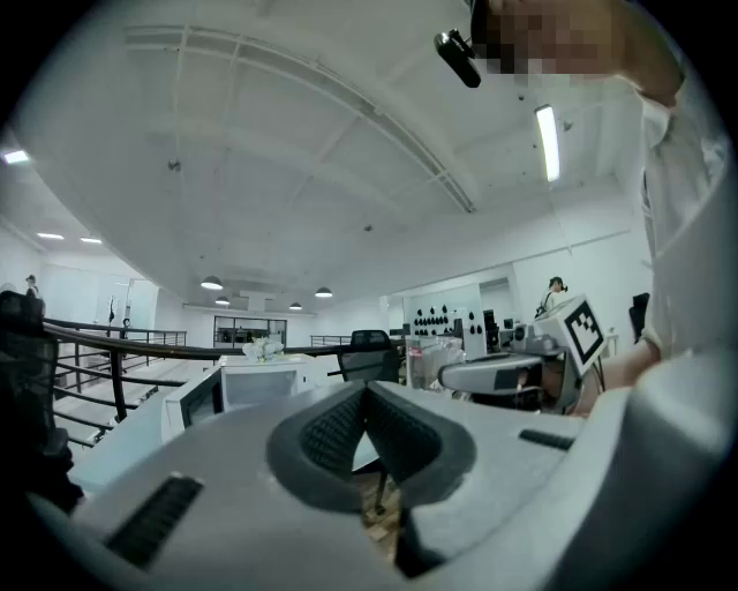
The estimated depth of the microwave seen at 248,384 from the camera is 2.2 feet.
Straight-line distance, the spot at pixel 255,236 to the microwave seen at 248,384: 13.5 feet.
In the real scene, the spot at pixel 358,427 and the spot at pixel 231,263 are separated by 19.8 feet, point to point.
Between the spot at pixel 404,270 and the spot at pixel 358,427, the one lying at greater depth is the spot at pixel 404,270.
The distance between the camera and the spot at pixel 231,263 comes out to 14.4 feet.
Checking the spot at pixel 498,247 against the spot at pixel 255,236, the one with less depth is the spot at pixel 498,247.
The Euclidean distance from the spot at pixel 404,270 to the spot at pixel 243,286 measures 18.3 feet.
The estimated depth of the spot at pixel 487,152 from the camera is 6.3 feet.
